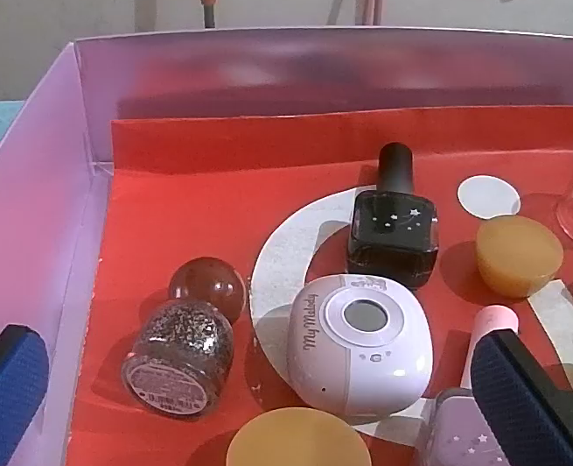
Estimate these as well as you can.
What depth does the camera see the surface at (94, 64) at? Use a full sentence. In camera coordinates, the surface at (94, 64) has a depth of 22.4 cm.
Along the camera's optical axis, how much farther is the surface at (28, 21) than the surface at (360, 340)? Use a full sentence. Subtracting the depth of the surface at (360, 340) from that of the surface at (28, 21) gives 94.5 cm.
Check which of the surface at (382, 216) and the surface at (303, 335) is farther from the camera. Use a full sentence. Of the surface at (382, 216) and the surface at (303, 335), the one with the larger depth is the surface at (382, 216).
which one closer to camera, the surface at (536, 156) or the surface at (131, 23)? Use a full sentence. In this photo, of the surface at (536, 156) and the surface at (131, 23), the one closer to the camera is the surface at (536, 156).
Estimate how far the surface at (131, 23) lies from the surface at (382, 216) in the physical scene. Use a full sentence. In the real scene, the surface at (382, 216) and the surface at (131, 23) are separated by 111.7 cm, point to point.
